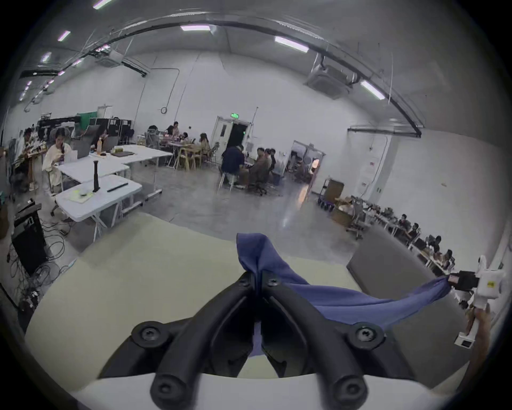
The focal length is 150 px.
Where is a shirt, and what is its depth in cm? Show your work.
Pixel: (233, 157)
Edges: (231, 173), (235, 146)
Apparent span = √((235 - 231)² + (173 - 146)²) = 27 px
Real span ≈ 63.2 cm
Distance = focal length × real span / apparent span = 150 × 63.2 / 27 = 351.1 cm
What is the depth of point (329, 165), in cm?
670.6
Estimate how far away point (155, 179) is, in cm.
216.6
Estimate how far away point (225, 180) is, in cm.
410.9
